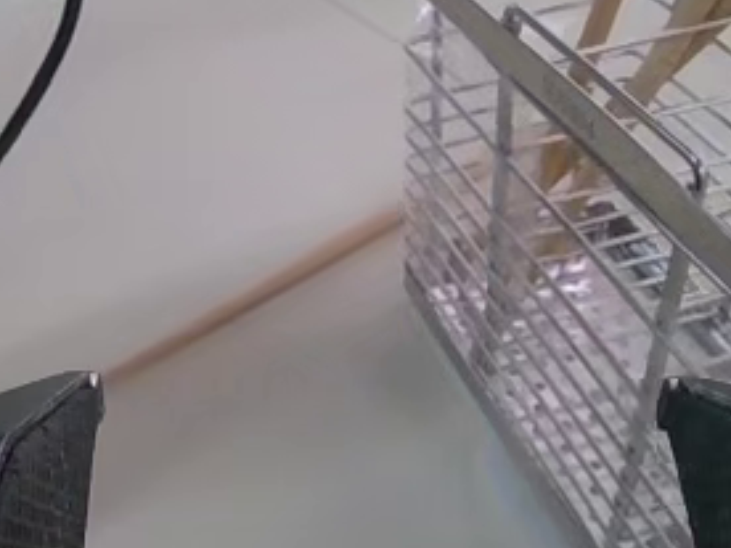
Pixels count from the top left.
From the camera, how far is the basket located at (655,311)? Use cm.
Maybe 23.5 centimeters.

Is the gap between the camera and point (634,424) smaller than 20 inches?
yes

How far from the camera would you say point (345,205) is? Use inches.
Roughly 17.6 inches.

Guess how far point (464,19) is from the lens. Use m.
About 0.279 meters.

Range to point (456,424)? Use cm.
35.2 centimeters.

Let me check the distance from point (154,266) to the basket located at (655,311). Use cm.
Roughly 23.3 centimeters in a straight line.

